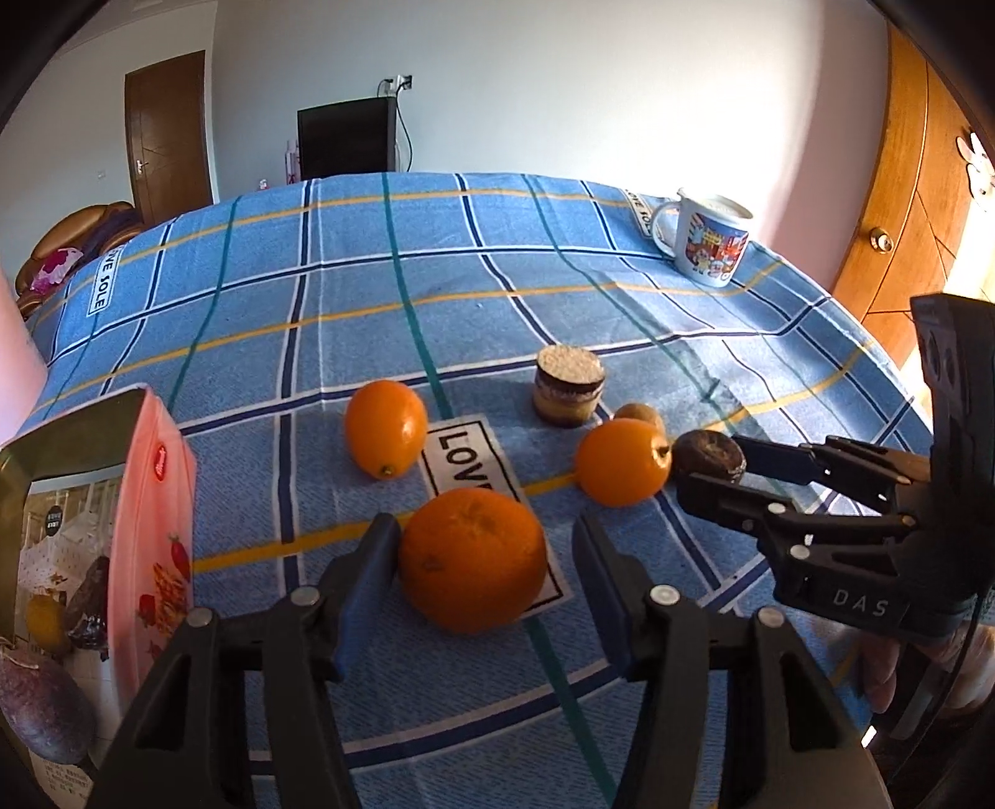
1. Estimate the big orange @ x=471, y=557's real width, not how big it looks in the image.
~42 mm
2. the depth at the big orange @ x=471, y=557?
~96 mm
